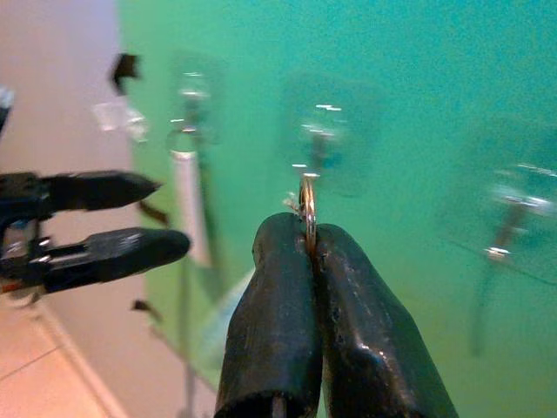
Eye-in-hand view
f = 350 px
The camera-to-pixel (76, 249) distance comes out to 7 in.
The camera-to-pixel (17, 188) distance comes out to 8 in.
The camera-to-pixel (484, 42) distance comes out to 5 in.
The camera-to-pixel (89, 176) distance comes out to 9 in.
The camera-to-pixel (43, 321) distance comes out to 32 in.
